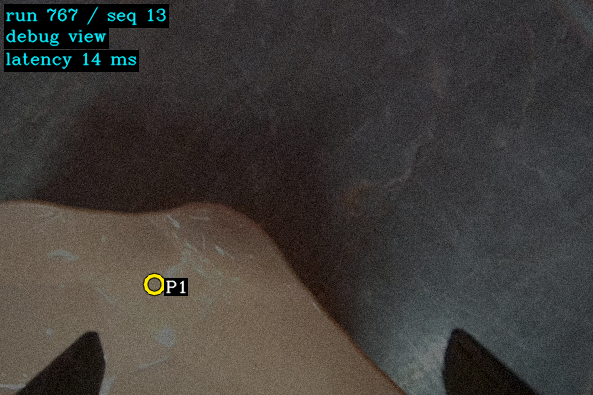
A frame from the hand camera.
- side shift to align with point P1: left by 5.8 centimetres
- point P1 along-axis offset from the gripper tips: 7.5 centimetres
